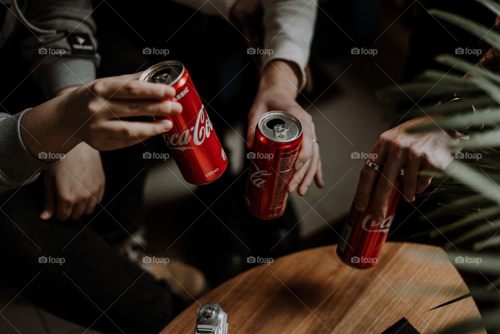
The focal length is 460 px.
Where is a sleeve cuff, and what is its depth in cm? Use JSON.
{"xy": [65, 74], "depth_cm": 64.7}
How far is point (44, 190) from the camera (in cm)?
63.6
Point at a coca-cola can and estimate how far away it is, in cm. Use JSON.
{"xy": [189, 126], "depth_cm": 48.7}
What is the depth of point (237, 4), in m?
0.77
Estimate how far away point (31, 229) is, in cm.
60.4
